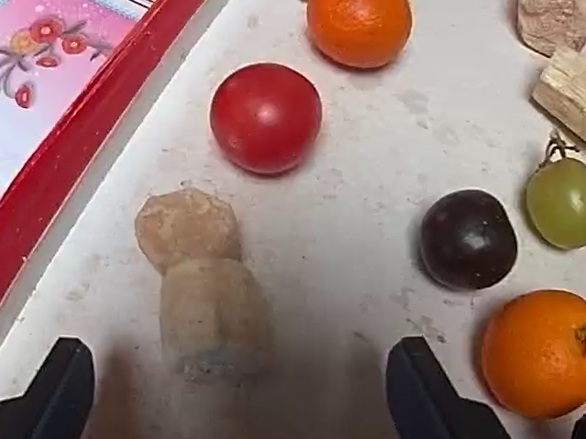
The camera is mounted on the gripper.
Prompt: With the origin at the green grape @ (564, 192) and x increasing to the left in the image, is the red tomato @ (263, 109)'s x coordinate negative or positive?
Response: positive

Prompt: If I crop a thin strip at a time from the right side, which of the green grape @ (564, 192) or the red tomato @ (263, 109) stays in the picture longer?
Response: the red tomato

